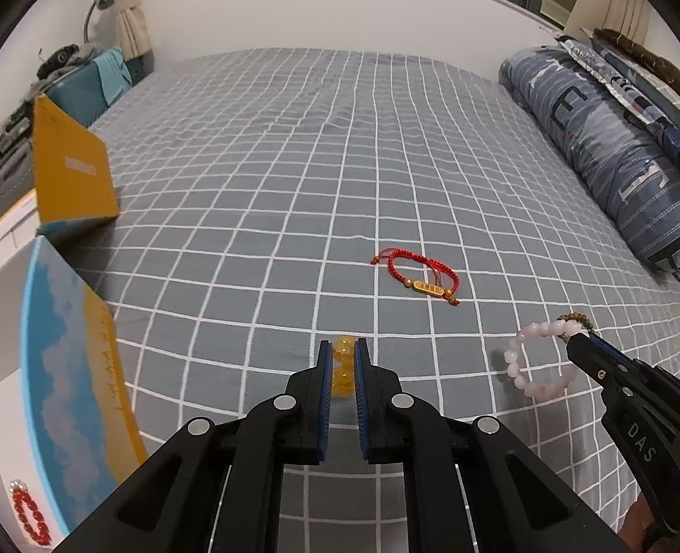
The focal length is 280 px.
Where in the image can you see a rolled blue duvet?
(614, 160)

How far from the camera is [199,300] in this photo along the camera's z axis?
0.225 meters

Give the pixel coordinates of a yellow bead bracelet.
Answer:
[344,349]

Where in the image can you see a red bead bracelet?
(31, 518)

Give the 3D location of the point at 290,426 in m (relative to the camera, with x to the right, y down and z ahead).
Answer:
(-0.014, 0.041, 0.067)

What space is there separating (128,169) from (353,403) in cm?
52.9

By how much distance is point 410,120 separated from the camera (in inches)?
20.59

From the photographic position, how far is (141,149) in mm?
418

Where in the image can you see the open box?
(11, 417)

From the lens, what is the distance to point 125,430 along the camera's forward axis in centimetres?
13.5

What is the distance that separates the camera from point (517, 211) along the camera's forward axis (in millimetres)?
356

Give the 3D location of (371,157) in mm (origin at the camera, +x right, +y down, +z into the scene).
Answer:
(48, -186, 402)

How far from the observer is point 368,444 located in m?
0.063

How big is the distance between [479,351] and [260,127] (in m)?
0.504

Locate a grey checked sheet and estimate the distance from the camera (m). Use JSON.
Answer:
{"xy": [299, 169], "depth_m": 0.366}

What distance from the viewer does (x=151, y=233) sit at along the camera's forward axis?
0.886ft

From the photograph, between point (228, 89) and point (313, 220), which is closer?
point (313, 220)

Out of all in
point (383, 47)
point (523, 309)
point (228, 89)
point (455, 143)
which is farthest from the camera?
point (383, 47)

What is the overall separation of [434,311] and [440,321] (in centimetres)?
1.1

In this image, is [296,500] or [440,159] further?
[440,159]

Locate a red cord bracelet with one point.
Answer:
(418,275)

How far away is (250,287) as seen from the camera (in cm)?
23.9

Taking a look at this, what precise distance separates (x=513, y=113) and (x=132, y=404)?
1.063m
